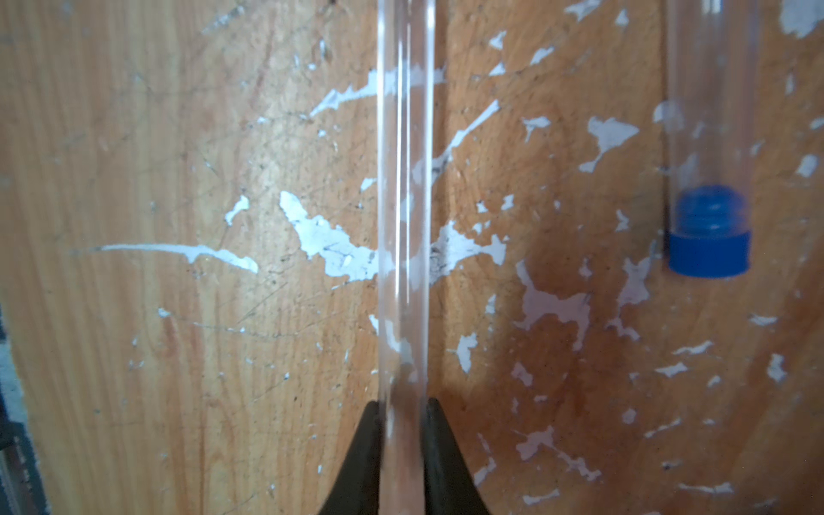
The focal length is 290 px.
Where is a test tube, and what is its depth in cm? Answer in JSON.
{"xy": [404, 16], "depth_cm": 7.4}
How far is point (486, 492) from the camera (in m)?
0.118
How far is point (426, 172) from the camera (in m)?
0.084
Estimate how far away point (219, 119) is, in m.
0.083
